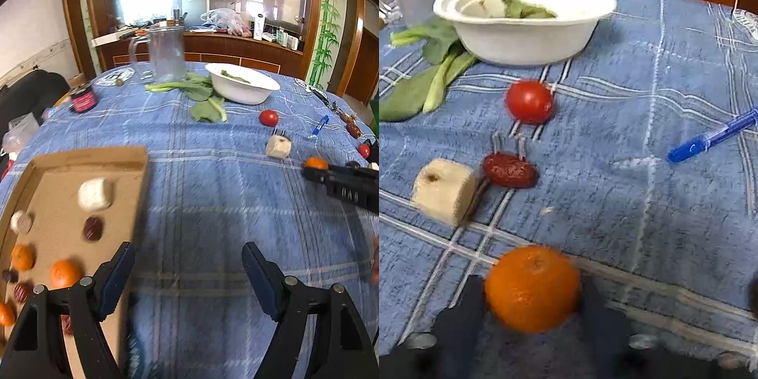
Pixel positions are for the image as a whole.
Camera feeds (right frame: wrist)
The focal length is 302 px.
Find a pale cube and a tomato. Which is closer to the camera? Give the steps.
Pale cube: at (443, 191), depth: about 13.1 cm
Tomato: at (528, 102), depth: about 17.5 cm
Comparison: 13.1 < 17.5
Closer to the camera: pale cube
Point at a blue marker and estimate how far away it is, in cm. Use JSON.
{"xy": [724, 131], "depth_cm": 16.0}
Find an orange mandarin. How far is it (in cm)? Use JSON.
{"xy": [531, 288], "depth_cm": 10.1}
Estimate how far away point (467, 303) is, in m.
0.10
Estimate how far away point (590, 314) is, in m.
0.09
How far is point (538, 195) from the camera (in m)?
0.16
